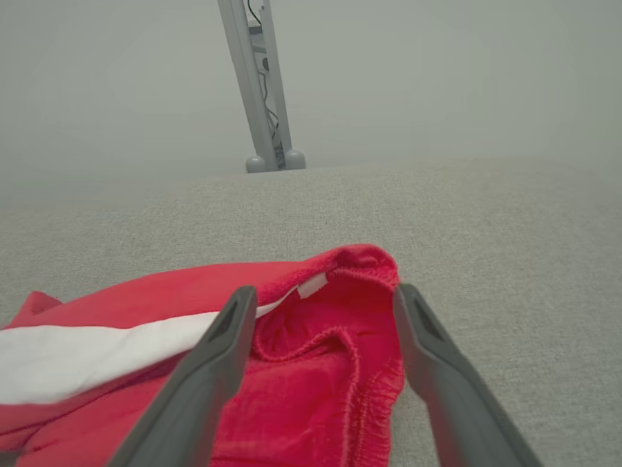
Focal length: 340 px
[request] Please tell me whether point (227, 48) or point (36, 355) is farther from the camera. Answer in a sentence.
[reply] It would be point (227, 48).
[request] Please tell me whether point (554, 67) or point (593, 460) is farther from the camera. Answer in a sentence.
[reply] It would be point (554, 67).
[request] Please tell me whether point (403, 420) or point (582, 19) is farther from the camera. Answer in a sentence.
[reply] It would be point (582, 19).
[request] Can you tell how far point (462, 82) is from the camera (millimetres)? Tell me briefly.
[reply] 597 mm or so.
[request] Tell me the distance between point (227, 48) and point (554, 67). Give it in millimetres. Answer in a sentence.
[reply] I get 541 mm.
